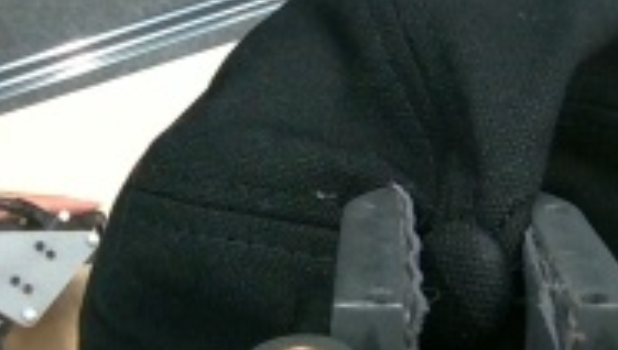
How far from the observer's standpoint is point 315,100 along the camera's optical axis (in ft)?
0.418

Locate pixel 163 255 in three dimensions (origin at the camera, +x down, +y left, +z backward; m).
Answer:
(0.014, 0.024, -0.122)

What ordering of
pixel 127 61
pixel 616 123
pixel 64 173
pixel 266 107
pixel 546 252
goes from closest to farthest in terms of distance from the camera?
pixel 546 252 → pixel 266 107 → pixel 616 123 → pixel 64 173 → pixel 127 61

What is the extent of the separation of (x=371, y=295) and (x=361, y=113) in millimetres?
50

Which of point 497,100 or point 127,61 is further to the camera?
point 127,61

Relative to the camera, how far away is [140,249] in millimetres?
126

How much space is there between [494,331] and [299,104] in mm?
54

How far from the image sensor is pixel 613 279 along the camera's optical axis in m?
0.078

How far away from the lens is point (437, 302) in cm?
9.5

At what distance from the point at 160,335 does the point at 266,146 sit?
0.039 meters

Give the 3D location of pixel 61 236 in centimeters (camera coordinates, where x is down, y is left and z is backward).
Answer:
(3.2, 12.7, -38.8)

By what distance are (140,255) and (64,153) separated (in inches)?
18.52

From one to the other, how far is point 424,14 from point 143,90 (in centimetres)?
51.1

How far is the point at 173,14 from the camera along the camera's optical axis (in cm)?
154.1

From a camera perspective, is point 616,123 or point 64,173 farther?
point 64,173

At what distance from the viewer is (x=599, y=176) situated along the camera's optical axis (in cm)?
15.5

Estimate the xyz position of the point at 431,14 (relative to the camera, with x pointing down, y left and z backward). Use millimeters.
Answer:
(-28, -21, -125)

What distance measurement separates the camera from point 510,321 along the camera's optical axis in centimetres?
9.7

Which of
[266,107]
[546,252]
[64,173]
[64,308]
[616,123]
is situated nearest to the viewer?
[546,252]

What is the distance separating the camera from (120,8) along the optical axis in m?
1.556

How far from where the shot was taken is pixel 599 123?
0.149 m
